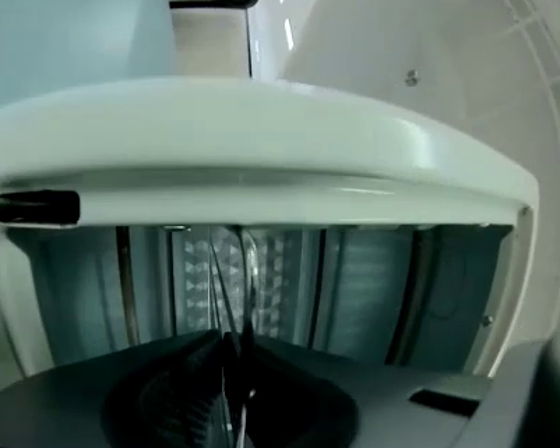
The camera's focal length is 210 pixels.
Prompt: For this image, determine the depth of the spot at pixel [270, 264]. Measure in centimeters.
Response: approx. 30 cm

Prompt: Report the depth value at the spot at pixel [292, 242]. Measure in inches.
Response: approx. 12 in

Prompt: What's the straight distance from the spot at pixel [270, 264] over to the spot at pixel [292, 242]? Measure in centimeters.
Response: approx. 5 cm

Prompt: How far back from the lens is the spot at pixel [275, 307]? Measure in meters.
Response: approx. 0.31 m

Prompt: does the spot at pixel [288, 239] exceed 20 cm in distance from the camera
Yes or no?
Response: yes

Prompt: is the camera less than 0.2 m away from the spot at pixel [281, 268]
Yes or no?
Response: no

